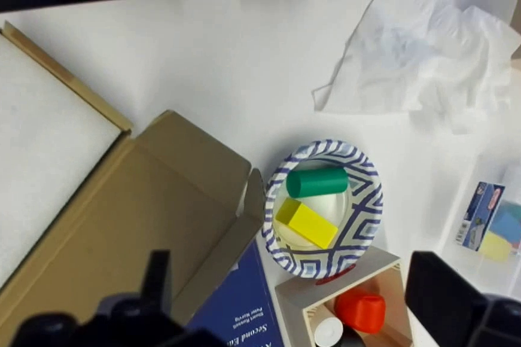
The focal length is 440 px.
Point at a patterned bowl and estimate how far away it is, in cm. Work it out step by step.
Pixel: (353, 208)
Endpoints: (315, 278), (331, 140)
Size in pixels = √((331 − 315)² + (278 − 140)²) = 139 px
Physical size ≈ 15.2 cm
Depth = focal length × physical size / size in pixels = 440 × 15.2 / 139 = 48.1 cm
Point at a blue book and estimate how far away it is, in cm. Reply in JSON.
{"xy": [235, 314], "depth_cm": 45.7}
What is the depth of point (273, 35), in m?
0.451
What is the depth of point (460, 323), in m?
0.127
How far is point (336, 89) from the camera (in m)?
0.485
